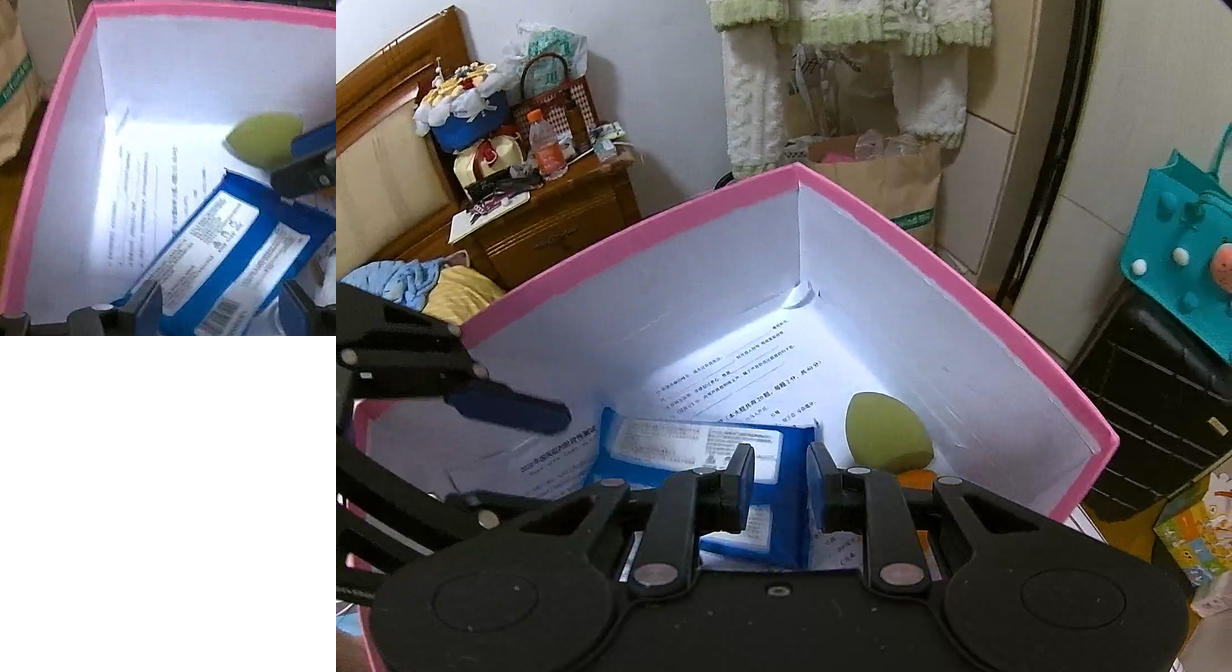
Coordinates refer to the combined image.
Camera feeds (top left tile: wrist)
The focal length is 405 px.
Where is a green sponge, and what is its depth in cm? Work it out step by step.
Location: (263, 138)
Edge pixels: (251, 165), (273, 111)
Apparent size = sqrt((273 - 251)^2 + (165 - 111)^2) = 58 px
Physical size: about 3.9 cm
Depth = focal length * physical size / apparent size = 405 * 3.9 / 58 = 27.2 cm
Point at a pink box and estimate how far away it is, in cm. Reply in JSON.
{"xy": [38, 185], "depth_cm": 14.5}
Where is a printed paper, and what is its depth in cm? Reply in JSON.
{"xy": [141, 196], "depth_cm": 26.5}
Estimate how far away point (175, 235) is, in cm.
23.7
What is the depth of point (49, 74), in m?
1.122
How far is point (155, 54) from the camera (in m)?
0.250
